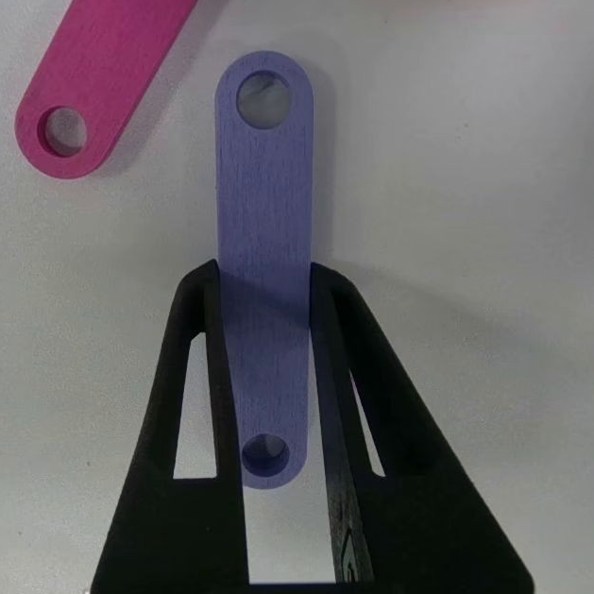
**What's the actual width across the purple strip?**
~1.6 centimetres

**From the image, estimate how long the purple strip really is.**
~8.4 centimetres

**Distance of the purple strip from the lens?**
~10.8 centimetres

